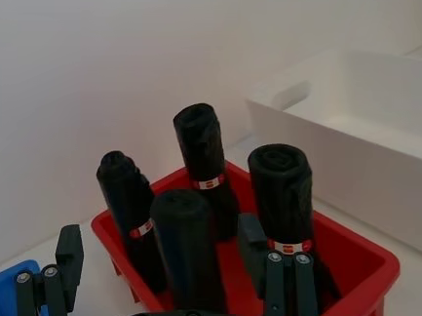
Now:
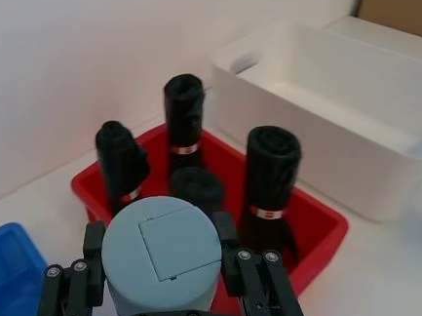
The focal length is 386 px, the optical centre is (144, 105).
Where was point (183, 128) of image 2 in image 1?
[198, 159]
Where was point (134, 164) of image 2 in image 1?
[137, 194]
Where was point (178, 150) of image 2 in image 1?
[199, 185]
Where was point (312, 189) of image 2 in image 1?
[374, 231]
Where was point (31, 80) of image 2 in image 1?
[60, 125]
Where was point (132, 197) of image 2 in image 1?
[142, 232]
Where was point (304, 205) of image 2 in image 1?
[344, 242]
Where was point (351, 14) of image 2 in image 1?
out of view
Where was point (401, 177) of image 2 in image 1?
out of view
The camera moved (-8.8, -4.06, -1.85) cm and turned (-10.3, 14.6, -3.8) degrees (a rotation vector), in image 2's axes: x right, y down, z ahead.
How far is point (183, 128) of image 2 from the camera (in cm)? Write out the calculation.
Same point in image 1: (198, 159)
Lens distortion: small
With the camera's turn undone = (198, 159) rotated by (10.3, -14.6, 3.8) degrees = (97, 89)
Shift in x = 97 - 183 = -86 px
Pixels from centre = 97 - 144 = -47 px
Depth = (focal length · move right - pixels from centre · move ahead) / shift = (386 · (-8.8) - (-47) · (-1.85)) / (-86) = (-3396.8 - 86.95) / (-86) = -3483.75 / (-86) = 40.5 cm
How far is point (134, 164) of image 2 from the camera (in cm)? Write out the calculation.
Same point in image 1: (137, 194)
Lens distortion: small
With the camera's turn undone = (137, 194) rotated by (10.3, -14.6, 3.8) degrees = (33, 121)
Shift in x = 33 - 134 = -101 px
Pixels from centre = 33 - 144 = -111 px
Depth = (focal length · move right - pixels from centre · move ahead) / shift = (386 · (-8.8) - (-111) · (-1.85)) / (-101) = (-3396.8 - 205.35) / (-101) = -3602.15 / (-101) = 35.7 cm
